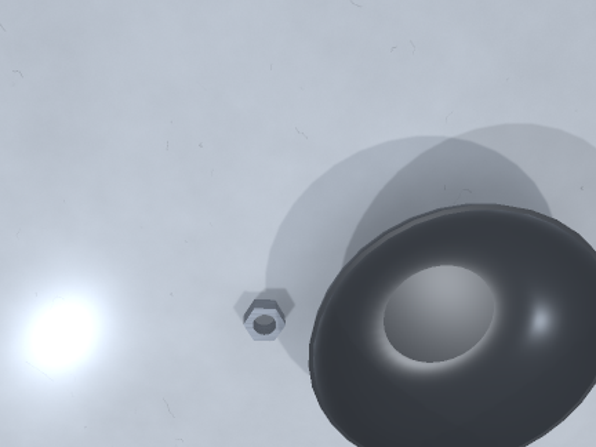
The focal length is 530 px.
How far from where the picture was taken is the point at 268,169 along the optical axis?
1.118 ft

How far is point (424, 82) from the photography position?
13.02 inches

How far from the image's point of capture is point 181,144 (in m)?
0.331

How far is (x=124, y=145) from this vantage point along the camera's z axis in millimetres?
329

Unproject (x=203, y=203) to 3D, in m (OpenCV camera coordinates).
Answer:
(-0.062, -0.013, 0.345)

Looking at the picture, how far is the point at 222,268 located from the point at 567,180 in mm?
237

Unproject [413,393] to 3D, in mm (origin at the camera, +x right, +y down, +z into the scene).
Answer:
(87, 130, 397)

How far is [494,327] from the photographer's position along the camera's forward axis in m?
0.389

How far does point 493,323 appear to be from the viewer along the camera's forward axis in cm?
38.8

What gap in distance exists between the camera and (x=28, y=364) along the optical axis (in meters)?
0.375

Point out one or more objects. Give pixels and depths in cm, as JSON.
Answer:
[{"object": "nut", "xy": [268, 329], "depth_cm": 37.3}, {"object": "bowl", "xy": [461, 335], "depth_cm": 39.0}]

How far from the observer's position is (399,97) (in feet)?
1.091

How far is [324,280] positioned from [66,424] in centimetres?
23.2
